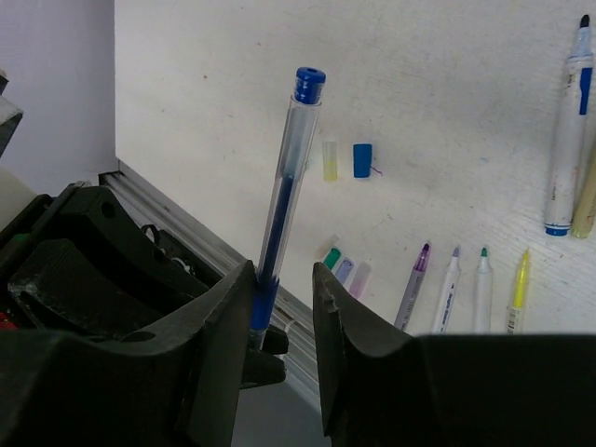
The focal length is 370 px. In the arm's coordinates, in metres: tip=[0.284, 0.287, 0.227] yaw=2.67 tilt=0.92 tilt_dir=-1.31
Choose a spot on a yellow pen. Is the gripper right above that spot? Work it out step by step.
Yellow pen: pixel (518, 303)
Where the gripper would land: (282, 269)
Offset right in the picture ≈ 0.055 m
Offset up in the picture ≈ -0.073 m
Picture right, in the arm's axes = (cos(yaw), sin(yaw)) = (cos(2.67), sin(2.67)) = (-0.891, 0.454)
Picture up, in the arm's axes = (-sin(yaw), cos(yaw)) = (-0.454, -0.891)
Move = offset right × picture right + offset up × picture up = 0.055 × (-0.891, 0.454) + (-0.073) × (-0.454, -0.891) = (-0.016, 0.090) m
Target = tip + move = (0.284, 0.287) + (-0.016, 0.090) = (0.268, 0.377) m
Length of the move = √((-0.016)² + 0.090²) = 0.091 m
Lined up (within 0.02 m)? 0.091 ≥ 0.02, so no
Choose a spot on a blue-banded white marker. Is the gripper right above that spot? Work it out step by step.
Blue-banded white marker: pixel (570, 129)
Where the gripper would land: (282, 269)
Offset right in the picture ≈ 0.068 m
Offset up in the picture ≈ 0.057 m
Picture right, in the arm's axes = (cos(yaw), sin(yaw)) = (cos(2.67), sin(2.67)) = (-0.891, 0.454)
Picture up, in the arm's axes = (-sin(yaw), cos(yaw)) = (-0.454, -0.891)
Move = offset right × picture right + offset up × picture up = 0.068 × (-0.891, 0.454) + 0.057 × (-0.454, -0.891) = (-0.086, -0.020) m
Target = tip + move = (0.284, 0.287) + (-0.086, -0.020) = (0.198, 0.267) m
Length of the move = √((-0.086)² + (-0.020)²) = 0.088 m
Lined up (within 0.02 m)? 0.088 ≥ 0.02, so no
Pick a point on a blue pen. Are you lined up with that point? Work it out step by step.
Blue pen: pixel (304, 101)
Where the gripper would land: (282, 269)
Offset right in the picture ≈ 0.029 m
Offset up in the picture ≈ 0.062 m
Picture right, in the arm's axes = (cos(yaw), sin(yaw)) = (cos(2.67), sin(2.67)) = (-0.891, 0.454)
Picture up, in the arm's axes = (-sin(yaw), cos(yaw)) = (-0.454, -0.891)
Move = offset right × picture right + offset up × picture up = 0.029 × (-0.891, 0.454) + 0.062 × (-0.454, -0.891) = (-0.054, -0.042) m
Target = tip + move = (0.284, 0.287) + (-0.054, -0.042) = (0.230, 0.245) m
Length of the move = √((-0.054)² + (-0.042)²) = 0.068 m
Lined up (within 0.02 m)? 0.068 ≥ 0.02, so no
